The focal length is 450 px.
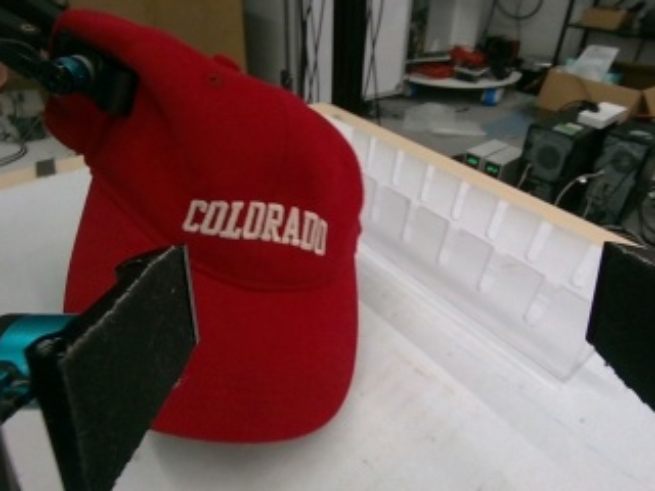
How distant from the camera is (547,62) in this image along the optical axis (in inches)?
117.16

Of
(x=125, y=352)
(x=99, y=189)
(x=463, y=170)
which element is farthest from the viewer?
(x=463, y=170)

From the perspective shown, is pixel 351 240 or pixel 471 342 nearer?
pixel 351 240

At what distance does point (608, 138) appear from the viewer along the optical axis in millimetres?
1531

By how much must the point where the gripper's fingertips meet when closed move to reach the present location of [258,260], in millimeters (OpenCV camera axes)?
(-46, 1, 107)

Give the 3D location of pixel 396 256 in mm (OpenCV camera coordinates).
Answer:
(59, 10, 381)

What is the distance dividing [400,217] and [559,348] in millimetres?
150

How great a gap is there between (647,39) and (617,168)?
61.80 inches

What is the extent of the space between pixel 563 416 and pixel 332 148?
0.212 metres

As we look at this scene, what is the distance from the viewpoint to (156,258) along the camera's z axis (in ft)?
0.262

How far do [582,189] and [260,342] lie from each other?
1.727 metres

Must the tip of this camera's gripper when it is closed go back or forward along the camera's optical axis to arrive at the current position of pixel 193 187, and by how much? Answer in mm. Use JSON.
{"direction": "forward", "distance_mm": 97}

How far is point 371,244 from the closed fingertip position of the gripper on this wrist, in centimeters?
29.2

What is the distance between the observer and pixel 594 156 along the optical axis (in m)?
1.573

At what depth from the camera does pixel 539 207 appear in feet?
1.642

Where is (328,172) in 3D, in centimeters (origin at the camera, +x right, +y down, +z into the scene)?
(0.1, -3.8, 23.2)

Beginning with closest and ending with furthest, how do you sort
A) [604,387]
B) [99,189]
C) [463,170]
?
[99,189]
[604,387]
[463,170]

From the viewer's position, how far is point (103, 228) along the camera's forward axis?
22.8cm

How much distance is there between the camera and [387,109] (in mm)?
2732

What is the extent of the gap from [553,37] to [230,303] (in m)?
3.503

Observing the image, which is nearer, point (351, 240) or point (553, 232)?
point (351, 240)

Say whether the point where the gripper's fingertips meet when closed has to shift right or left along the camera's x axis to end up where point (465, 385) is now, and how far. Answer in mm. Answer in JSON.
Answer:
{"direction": "right", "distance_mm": 76}

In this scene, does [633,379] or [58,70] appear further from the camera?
[58,70]

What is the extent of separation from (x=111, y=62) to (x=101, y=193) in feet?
0.216

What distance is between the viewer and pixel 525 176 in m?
1.629

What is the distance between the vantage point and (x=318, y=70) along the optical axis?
1.389 m

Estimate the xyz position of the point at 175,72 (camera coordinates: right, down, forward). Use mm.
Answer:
(-66, -75, 194)
